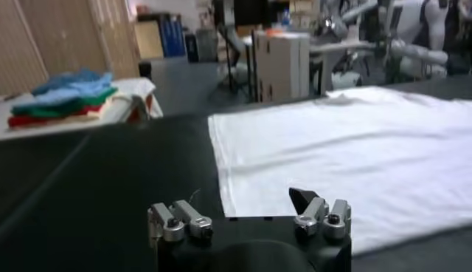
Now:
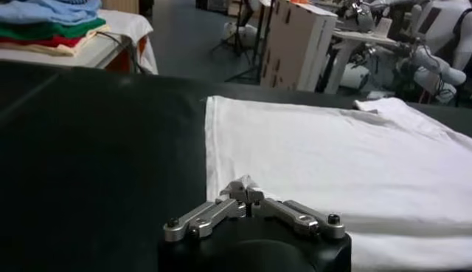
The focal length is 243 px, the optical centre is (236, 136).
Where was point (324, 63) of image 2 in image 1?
[310, 77]
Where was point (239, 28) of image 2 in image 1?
[231, 69]
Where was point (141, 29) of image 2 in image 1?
[146, 87]
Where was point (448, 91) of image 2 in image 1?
[438, 72]
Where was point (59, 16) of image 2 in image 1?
[84, 92]
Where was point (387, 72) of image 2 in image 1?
[379, 72]
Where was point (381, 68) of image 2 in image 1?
[372, 69]
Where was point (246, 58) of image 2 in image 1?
[243, 93]
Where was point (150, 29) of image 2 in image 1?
[153, 86]
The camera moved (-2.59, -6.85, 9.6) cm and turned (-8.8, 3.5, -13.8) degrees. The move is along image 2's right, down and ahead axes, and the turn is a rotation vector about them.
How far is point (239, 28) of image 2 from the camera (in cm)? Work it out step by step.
Same point in image 1: (231, 69)
Lens distortion: small
Without the rotation = (231, 69) rotated by (8.8, -3.5, 13.8) degrees = (237, 26)
Disparity in x = 237 − 239 = -2 px, too small to triangulate
Depth by eye ≈ 325.7 cm
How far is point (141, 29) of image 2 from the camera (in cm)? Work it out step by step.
Same point in image 1: (146, 87)
Lens distortion: small
Without the rotation = (146, 87) rotated by (8.8, -3.5, 13.8) degrees = (144, 21)
Disparity in y = 21 − 29 = -8 px, too small to triangulate
Depth by eye ≈ 90.6 cm
